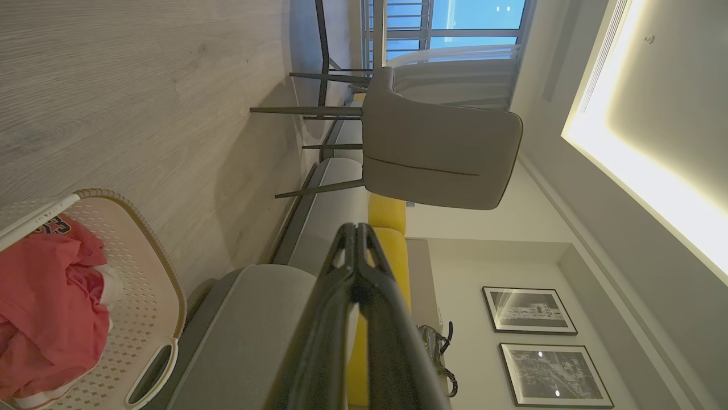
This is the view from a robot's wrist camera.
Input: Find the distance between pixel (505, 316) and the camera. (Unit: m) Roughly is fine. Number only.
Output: 2.30
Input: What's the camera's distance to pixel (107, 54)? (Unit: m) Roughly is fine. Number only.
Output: 0.48
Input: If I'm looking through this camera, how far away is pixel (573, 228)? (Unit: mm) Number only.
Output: 2711
